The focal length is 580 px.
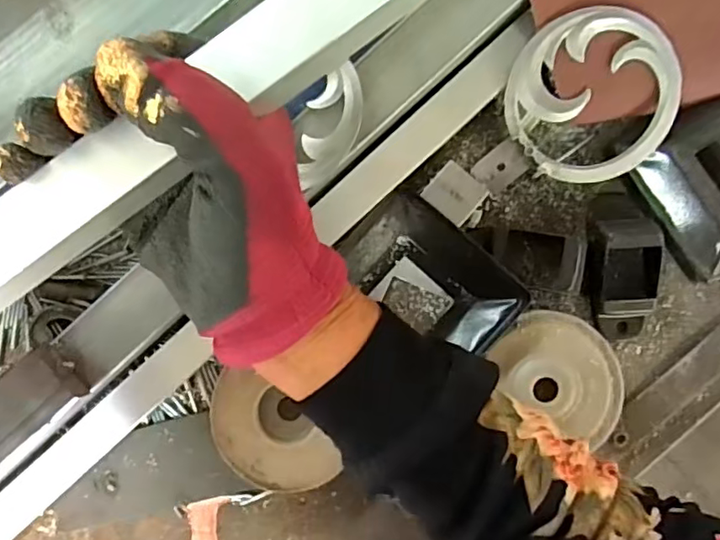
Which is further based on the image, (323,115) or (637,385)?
(637,385)

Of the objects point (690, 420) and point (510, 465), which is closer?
point (510, 465)

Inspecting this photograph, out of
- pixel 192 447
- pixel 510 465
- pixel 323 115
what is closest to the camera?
pixel 510 465

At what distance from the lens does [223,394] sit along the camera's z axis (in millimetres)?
371

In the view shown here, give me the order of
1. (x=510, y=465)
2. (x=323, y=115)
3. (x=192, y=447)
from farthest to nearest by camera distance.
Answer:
(x=192, y=447)
(x=323, y=115)
(x=510, y=465)

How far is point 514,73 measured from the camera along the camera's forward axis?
1.186 ft

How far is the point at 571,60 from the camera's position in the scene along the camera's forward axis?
1.184 ft

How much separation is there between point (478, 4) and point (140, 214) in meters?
0.237

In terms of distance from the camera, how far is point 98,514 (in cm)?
38.8

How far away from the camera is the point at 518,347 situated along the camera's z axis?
37.6 centimetres

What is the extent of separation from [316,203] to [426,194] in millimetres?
70

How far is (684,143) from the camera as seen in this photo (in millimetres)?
371

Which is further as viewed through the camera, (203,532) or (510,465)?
(203,532)

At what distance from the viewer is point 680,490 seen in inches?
45.58

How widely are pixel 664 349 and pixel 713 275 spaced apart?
55 millimetres

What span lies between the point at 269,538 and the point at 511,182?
28.9 centimetres

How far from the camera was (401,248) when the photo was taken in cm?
39.0

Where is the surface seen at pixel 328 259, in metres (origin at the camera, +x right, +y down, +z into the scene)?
(-0.012, -0.004, 0.227)

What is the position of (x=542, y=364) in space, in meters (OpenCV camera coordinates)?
(0.114, 0.059, 0.373)

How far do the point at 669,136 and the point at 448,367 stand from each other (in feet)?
0.766

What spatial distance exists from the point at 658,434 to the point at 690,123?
198 mm

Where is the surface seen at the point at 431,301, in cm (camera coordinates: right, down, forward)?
(4.7, 2.1, 39.5)

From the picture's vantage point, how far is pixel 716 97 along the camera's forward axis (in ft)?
1.219
